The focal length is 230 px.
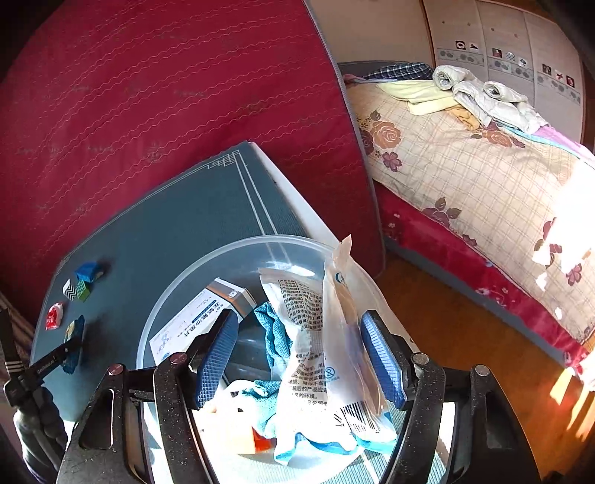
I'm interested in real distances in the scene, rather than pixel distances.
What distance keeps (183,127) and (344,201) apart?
23.06 inches

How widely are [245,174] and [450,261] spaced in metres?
0.806

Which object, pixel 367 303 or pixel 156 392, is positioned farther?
pixel 367 303

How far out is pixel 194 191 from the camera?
1.408 ft

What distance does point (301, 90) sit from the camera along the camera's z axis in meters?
0.590

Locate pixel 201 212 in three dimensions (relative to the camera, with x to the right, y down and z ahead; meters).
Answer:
(-0.166, -0.069, 0.367)

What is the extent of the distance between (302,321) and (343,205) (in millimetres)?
718

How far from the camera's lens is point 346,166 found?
742 millimetres

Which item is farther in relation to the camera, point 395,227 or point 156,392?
point 395,227

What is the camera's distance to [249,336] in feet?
0.634

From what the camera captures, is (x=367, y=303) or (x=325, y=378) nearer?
(x=325, y=378)

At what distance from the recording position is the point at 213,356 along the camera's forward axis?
0.268ft

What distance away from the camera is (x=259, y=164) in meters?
0.433

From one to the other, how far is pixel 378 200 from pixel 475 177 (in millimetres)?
436

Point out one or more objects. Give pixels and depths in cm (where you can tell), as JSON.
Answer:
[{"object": "white printed plastic packet", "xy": [335, 335], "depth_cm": 10.9}, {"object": "bed", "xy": [483, 168], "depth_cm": 55.7}, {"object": "white box", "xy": [201, 320], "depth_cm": 17.1}, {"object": "red mattress", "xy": [149, 93], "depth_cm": 43.6}, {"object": "clear round tub", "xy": [208, 268]}]

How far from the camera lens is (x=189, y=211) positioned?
14.94 inches

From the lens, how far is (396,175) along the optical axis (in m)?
0.809

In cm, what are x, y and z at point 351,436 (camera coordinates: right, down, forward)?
(2.5, 8.4, 7.8)
